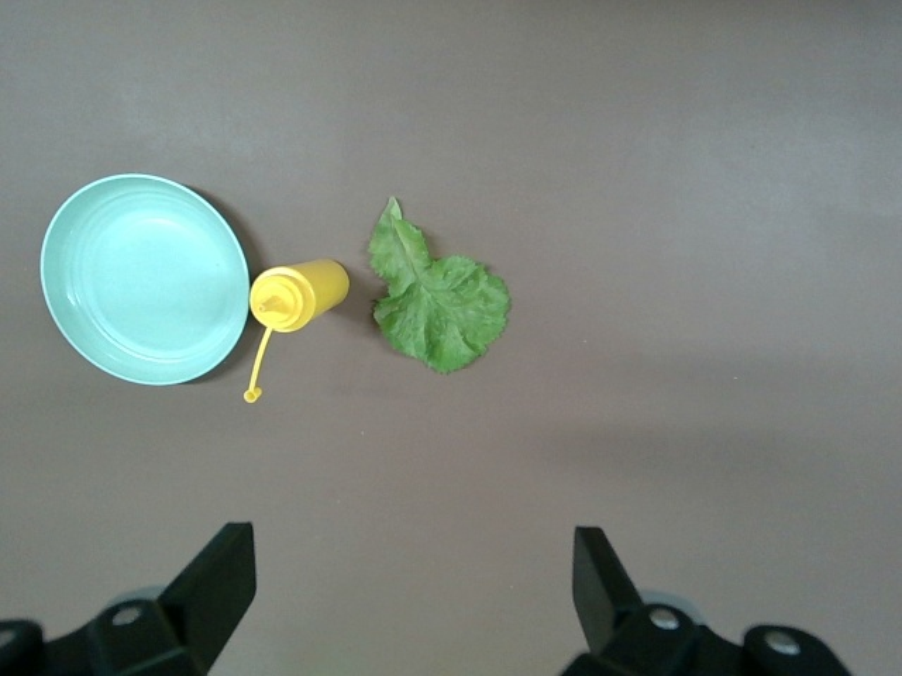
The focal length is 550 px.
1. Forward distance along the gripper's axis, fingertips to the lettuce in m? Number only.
0.369
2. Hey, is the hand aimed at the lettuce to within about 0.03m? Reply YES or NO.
NO
